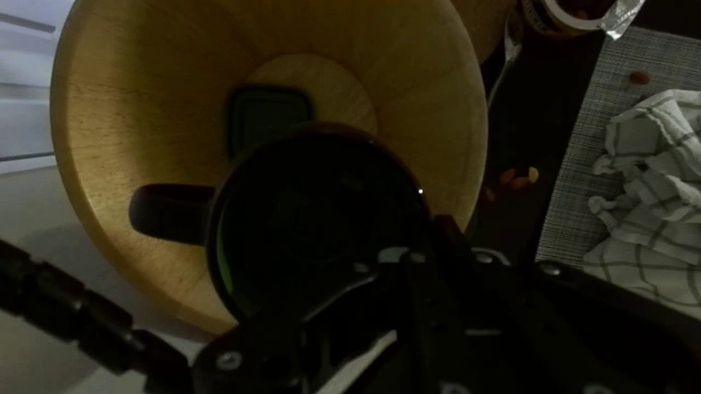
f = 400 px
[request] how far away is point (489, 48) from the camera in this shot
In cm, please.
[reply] 38.3 centimeters
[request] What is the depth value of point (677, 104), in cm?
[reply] 35.7 centimeters
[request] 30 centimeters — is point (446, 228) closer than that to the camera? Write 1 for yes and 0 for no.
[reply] 1
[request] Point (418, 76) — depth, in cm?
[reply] 30.0 centimeters
